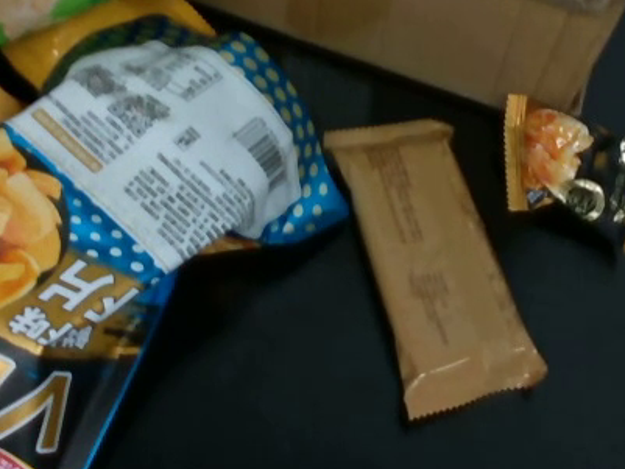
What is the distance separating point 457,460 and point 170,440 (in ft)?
0.382

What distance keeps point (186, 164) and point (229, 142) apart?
0.073 feet

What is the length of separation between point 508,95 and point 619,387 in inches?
5.96

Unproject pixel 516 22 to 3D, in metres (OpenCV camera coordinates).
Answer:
(0.093, -0.096, 0.427)

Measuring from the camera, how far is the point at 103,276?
0.361 meters

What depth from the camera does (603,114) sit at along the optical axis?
0.491 m

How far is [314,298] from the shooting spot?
1.376 feet

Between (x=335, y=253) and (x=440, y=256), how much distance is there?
0.048 meters

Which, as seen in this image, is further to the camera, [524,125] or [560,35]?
[524,125]

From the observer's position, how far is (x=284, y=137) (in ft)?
1.356

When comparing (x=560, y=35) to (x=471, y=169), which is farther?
(x=471, y=169)

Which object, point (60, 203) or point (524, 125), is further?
point (524, 125)

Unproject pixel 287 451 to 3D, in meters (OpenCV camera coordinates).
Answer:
(-0.010, 0.087, 0.382)

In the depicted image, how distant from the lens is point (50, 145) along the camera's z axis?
0.377 m

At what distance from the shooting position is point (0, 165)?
0.371m

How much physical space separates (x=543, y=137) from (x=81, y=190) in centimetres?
21.6

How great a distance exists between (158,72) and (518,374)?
202mm

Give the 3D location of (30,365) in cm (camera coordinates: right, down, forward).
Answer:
(-10.3, 4.8, 35.3)

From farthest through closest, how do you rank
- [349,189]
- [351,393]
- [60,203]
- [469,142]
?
[469,142] > [349,189] > [351,393] > [60,203]

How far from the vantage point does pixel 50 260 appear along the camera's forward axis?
1.179ft

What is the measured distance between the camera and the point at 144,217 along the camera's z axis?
370mm

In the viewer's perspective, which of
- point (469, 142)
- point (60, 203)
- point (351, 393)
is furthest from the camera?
point (469, 142)

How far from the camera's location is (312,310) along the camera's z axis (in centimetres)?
41.6
